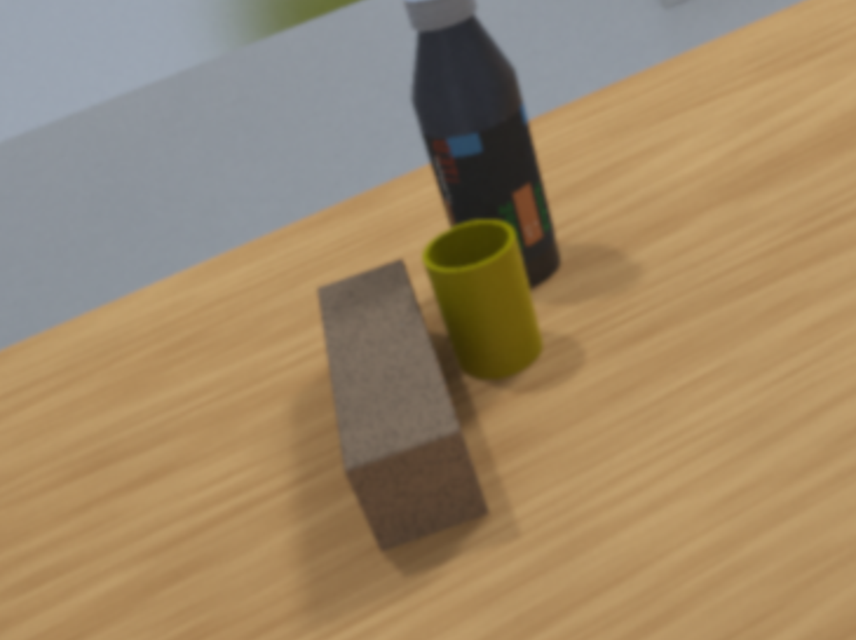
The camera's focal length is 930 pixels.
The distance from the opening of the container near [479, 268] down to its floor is 5.4cm.
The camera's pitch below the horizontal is 32°.
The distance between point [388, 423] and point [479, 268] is 7.9cm.
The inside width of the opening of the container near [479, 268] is 3.5cm.
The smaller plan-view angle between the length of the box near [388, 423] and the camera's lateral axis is 80°.
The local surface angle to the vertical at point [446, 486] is 0°.
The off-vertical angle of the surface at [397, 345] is 90°.
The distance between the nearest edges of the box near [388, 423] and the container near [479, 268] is 0.8cm.
